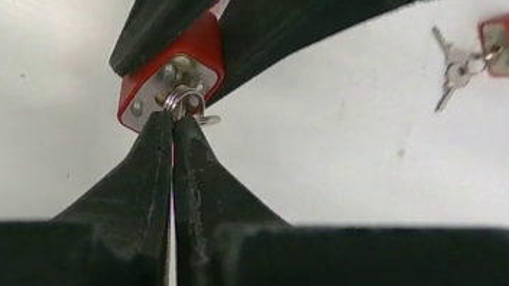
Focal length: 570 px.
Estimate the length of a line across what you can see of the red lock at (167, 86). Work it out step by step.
Actual size ≈ 3.8 cm
Edges: (121, 123), (221, 44)
Size in pixels = √((221 - 121)² + (123 - 44)²) = 127 px
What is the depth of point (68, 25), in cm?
23.7
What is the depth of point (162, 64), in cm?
15.5
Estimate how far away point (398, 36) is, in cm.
30.9
